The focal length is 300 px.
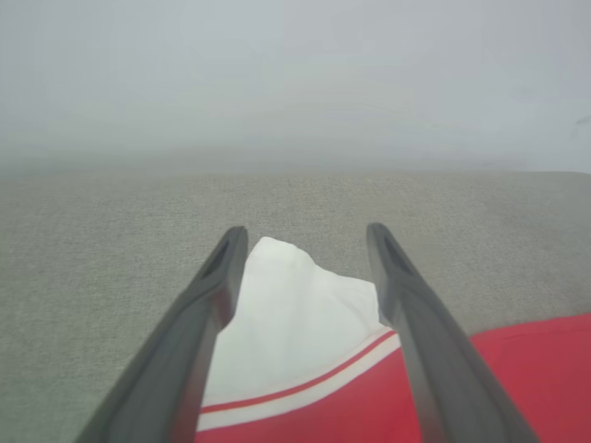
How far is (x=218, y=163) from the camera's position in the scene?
0.527m

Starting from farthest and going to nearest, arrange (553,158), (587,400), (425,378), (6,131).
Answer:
1. (553,158)
2. (6,131)
3. (587,400)
4. (425,378)

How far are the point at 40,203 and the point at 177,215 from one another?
0.434 ft

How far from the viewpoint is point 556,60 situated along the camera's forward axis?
45.0 centimetres

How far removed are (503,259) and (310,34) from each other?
36.6 centimetres

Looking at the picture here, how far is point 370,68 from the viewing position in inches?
16.96

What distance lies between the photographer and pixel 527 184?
42.7 centimetres

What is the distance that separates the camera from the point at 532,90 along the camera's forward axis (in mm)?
486

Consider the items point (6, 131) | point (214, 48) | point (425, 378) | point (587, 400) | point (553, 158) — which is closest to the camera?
point (425, 378)

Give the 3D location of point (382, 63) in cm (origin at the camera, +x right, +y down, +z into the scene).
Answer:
(12.8, -23.5, 42.7)

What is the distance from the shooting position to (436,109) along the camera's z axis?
495 millimetres

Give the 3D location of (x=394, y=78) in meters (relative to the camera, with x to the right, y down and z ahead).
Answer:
(0.153, -0.222, 0.446)

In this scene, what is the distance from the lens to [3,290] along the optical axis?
0.785ft

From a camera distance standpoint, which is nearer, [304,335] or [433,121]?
[304,335]

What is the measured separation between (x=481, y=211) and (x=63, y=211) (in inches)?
18.19

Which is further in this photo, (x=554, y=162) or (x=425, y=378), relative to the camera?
(x=554, y=162)

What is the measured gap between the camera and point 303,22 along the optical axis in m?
0.378

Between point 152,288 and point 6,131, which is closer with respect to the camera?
point 152,288

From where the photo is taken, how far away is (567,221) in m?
0.374

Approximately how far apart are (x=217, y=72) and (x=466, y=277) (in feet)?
1.318

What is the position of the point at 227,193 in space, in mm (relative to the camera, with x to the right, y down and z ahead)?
(-75, -32, 343)

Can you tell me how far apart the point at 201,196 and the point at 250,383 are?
0.199 metres

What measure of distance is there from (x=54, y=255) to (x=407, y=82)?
49.0 centimetres
